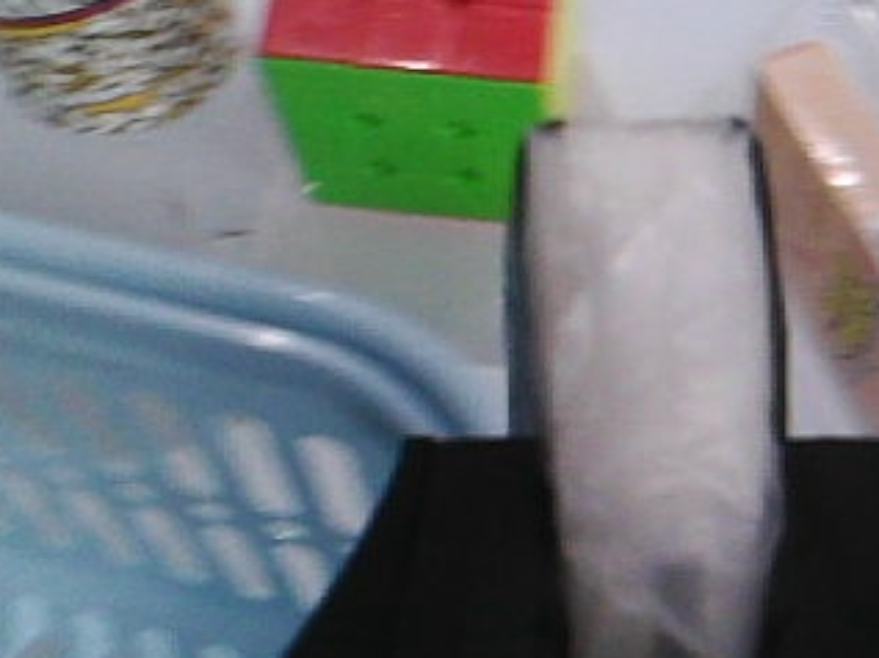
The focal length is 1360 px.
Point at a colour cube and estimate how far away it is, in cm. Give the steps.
Position in the image: (418, 12)
Edge pixels: (269, 18), (568, 49)
Apparent size = √((568 - 269)² + (49 - 18)²) = 301 px
Real size ≈ 9.0 cm
Depth = focal length × real size / apparent size = 1360 × 9.0 / 301 = 40.7 cm
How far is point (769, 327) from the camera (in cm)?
10.5
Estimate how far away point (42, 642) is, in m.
0.394
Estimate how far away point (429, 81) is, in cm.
40.2
